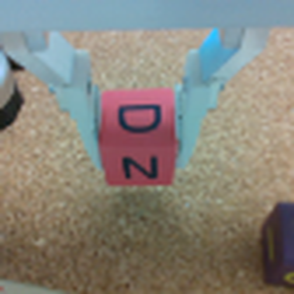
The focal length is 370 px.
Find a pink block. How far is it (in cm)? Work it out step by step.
Position in the image: (138, 141)
Edge pixels: (99, 136), (173, 136)
Apparent size = 173 - 99 = 74 px
Actual size ≈ 3.3 cm
Distance = focal length * actual size / apparent size = 370 * 3.3 / 74 = 16.5 cm
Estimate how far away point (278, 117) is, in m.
0.280
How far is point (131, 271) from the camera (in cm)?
20.9
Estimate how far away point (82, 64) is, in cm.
14.2
